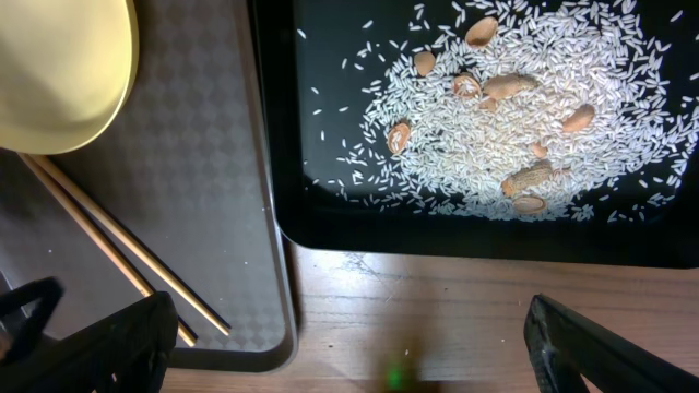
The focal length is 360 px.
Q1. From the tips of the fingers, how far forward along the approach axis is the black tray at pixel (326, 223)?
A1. 15.4 cm from the fingertips.

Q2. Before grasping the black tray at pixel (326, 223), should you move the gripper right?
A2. No.

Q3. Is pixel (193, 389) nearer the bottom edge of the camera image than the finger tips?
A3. Yes.

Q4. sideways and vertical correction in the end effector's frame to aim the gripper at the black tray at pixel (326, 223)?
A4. Shift 1.6 cm left and 5.4 cm down.

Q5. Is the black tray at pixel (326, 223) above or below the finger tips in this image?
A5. In the image, the black tray at pixel (326, 223) is above the finger tips.

